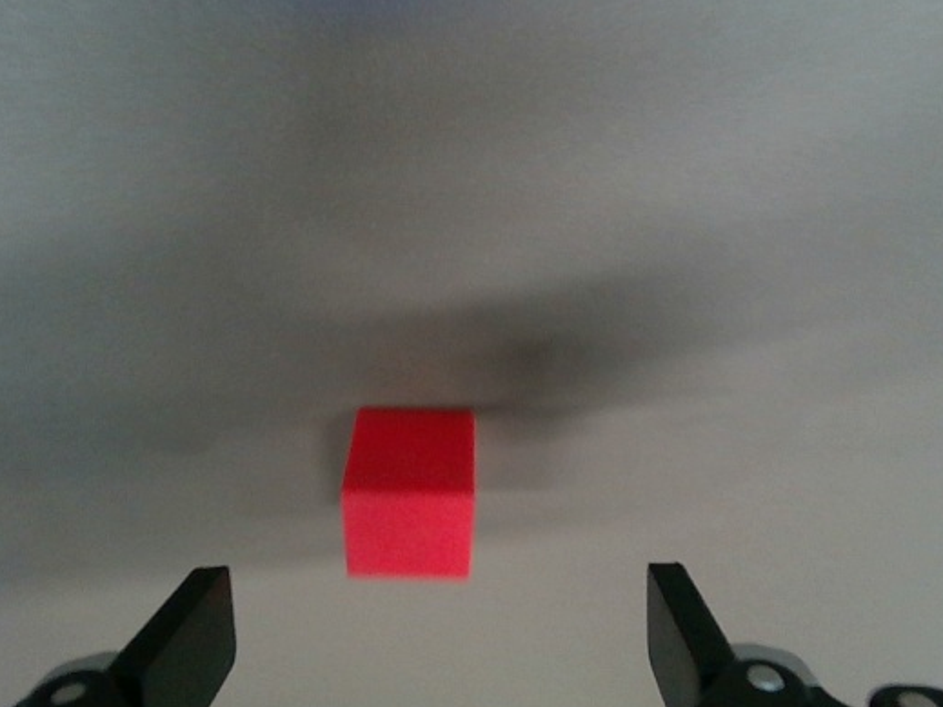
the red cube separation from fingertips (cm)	3.0
